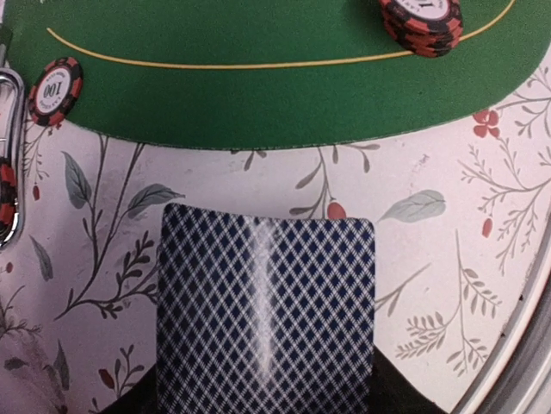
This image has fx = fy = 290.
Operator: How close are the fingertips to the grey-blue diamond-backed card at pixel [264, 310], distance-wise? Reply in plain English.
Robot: Right now, the grey-blue diamond-backed card at pixel [264, 310] is 3.7 centimeters from the gripper tips.
